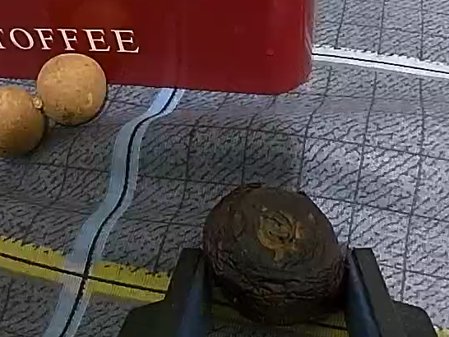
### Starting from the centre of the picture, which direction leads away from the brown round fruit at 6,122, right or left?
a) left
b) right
b) right

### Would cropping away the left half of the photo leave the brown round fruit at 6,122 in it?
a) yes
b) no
b) no

